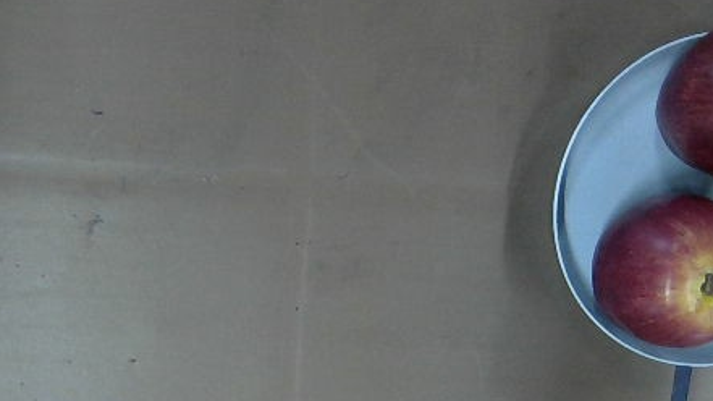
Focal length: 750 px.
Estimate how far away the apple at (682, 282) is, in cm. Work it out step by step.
Actual span: about 7.5 cm
Endpoints: (655, 200), (702, 341)
Span in the image = sqrt((702 - 655)^2 + (341 - 200)^2) = 149 px
Distance from the camera = focal length * actual span / span in the image = 750 * 7.5 / 149 = 37.8 cm
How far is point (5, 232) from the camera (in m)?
0.42
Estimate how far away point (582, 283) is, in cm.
42.2
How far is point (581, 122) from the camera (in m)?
0.40
